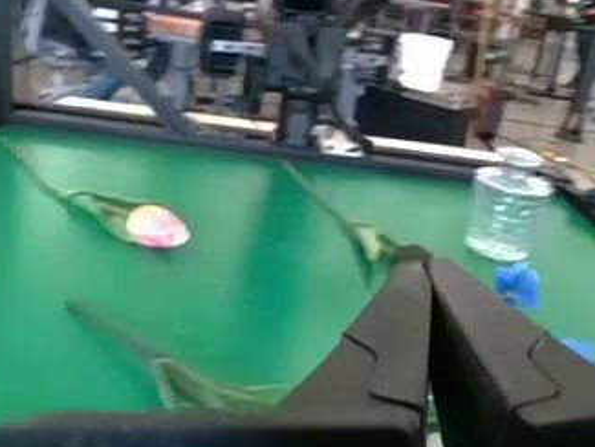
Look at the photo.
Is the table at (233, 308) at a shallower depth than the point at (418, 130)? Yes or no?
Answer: Yes.
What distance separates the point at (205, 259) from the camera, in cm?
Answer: 50.8cm.
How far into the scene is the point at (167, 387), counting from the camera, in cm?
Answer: 35.6cm.
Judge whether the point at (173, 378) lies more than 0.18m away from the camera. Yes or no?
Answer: Yes.
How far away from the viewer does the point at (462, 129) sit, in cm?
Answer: 268.6cm.
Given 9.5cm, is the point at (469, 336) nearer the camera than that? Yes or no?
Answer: Yes.
